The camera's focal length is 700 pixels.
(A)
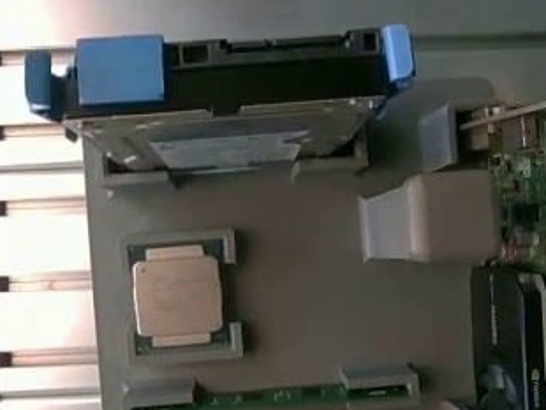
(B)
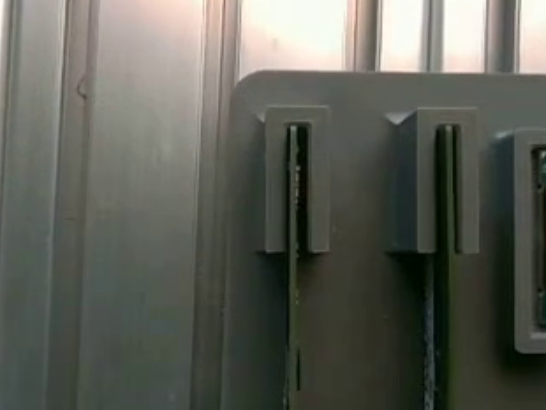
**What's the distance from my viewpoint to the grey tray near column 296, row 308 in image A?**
35.8 centimeters

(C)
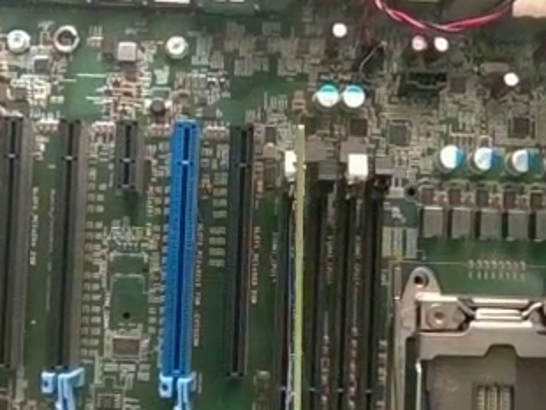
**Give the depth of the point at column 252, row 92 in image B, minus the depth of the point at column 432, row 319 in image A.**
-17.0 centimeters

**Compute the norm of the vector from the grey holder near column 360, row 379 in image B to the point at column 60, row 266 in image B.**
8.7 centimeters

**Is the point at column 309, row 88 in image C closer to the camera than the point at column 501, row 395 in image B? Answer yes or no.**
No

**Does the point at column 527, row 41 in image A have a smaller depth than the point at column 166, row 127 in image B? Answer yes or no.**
No

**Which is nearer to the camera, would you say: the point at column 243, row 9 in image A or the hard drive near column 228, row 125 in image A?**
The hard drive near column 228, row 125 in image A

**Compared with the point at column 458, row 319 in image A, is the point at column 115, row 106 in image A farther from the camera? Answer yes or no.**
No

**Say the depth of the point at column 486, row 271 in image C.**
25.9 centimeters

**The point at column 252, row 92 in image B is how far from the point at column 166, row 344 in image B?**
7.3 centimeters

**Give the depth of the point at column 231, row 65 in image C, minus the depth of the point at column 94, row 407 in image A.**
-9.8 centimeters

